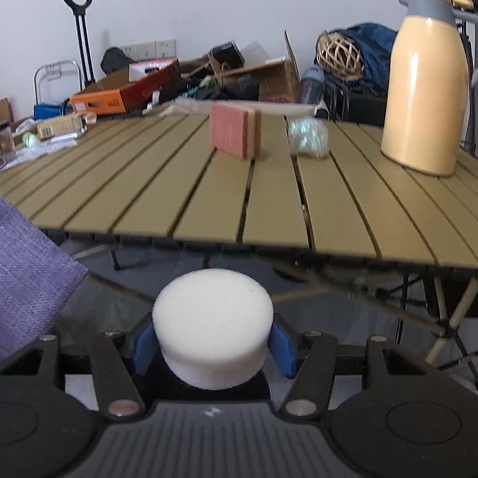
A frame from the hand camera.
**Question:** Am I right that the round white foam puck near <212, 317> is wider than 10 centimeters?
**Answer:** No.

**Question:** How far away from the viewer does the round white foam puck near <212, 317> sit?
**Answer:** The distance from the camera to the round white foam puck near <212, 317> is 11.7 centimeters.

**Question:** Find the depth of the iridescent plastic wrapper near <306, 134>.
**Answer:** Seen from the camera, the iridescent plastic wrapper near <306, 134> lies at a depth of 38.7 centimeters.

